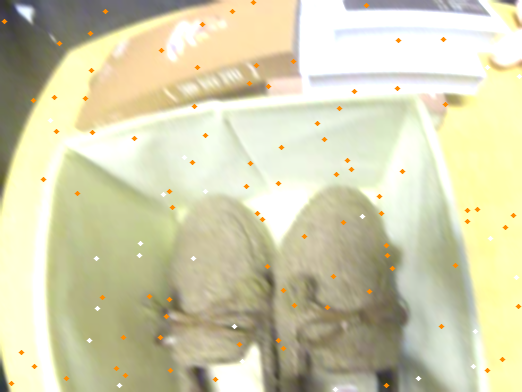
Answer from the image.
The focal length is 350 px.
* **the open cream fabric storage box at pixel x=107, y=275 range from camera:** 20.9 centimeters.
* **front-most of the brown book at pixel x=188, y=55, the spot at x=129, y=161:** The spot at x=129, y=161.
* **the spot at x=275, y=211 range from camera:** 30.9 centimeters.
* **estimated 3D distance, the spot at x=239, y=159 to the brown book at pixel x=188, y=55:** 21.3 centimeters.
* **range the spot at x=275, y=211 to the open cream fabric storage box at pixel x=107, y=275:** 15.6 centimeters.
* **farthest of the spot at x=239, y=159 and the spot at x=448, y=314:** The spot at x=239, y=159.
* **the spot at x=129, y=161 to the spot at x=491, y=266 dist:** 31.9 centimeters.
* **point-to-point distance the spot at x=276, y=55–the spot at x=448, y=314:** 29.2 centimeters.
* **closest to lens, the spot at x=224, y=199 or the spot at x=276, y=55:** The spot at x=224, y=199.
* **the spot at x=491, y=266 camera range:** 27.0 centimeters.
